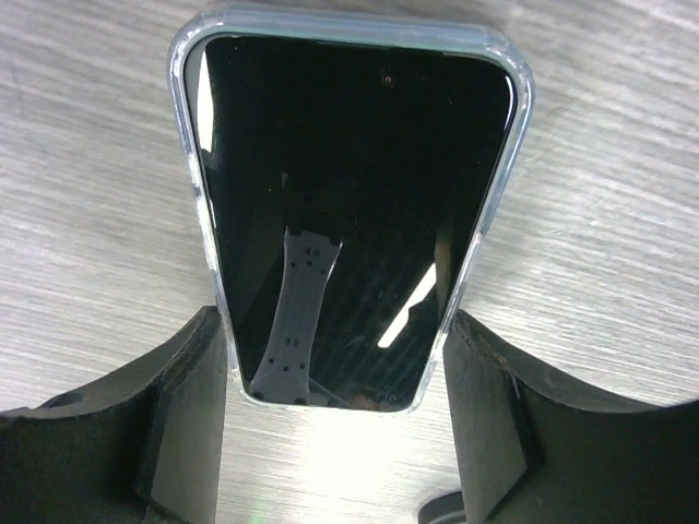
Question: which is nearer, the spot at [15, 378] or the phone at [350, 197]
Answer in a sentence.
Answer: It's the phone at [350, 197].

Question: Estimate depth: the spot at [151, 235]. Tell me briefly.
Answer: Looks like 13.3 cm.

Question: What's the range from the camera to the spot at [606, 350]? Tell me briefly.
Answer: Close to 16.2 cm.

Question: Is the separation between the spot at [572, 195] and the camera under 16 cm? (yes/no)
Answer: Yes.

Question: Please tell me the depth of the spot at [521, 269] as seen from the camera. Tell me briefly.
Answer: Approximately 13.6 cm.

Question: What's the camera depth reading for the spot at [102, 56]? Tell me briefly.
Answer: 9.8 cm or so.

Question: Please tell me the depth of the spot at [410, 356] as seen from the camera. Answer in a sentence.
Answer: It's 14.2 cm away.

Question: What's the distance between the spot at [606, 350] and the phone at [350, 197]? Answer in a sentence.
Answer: I'd say 12.5 cm.

